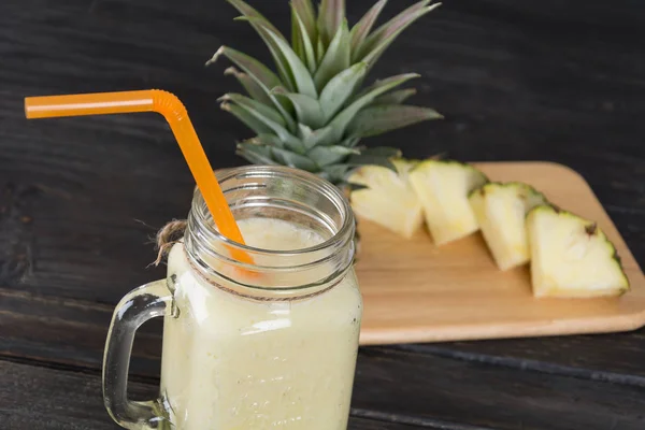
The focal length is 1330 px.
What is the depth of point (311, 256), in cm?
54.5
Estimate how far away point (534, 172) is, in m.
0.901
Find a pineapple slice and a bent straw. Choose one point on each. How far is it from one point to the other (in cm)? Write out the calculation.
Pineapple slice: at (572, 257), depth: about 79.0 cm
Bent straw: at (175, 126), depth: about 54.7 cm
Offset in the image plane: about 21.7 cm
Depth offset = 79.0 - 54.7 = 24.3 cm
Straight-line distance = sqrt(offset in the image plane^2 + depth offset^2) = sqrt(21.7^2 + 24.3^2) = 32.6 cm
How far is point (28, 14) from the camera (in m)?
1.001
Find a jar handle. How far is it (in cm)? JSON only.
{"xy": [123, 350], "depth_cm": 59.3}
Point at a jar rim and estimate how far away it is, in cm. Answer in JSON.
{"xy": [278, 173], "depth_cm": 59.5}
